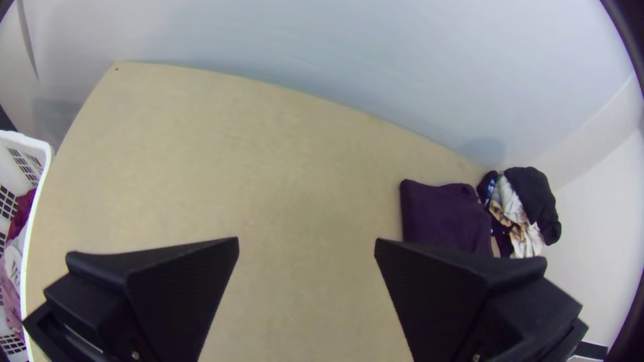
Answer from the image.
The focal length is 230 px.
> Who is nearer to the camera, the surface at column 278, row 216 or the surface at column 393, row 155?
surface at column 278, row 216
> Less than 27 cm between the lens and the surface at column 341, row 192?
no
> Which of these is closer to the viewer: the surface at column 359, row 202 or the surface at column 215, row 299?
surface at column 215, row 299
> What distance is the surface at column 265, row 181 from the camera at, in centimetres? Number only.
33.1
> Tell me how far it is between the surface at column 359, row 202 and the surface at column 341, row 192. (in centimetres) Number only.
3.5
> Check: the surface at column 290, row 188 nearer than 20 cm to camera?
no
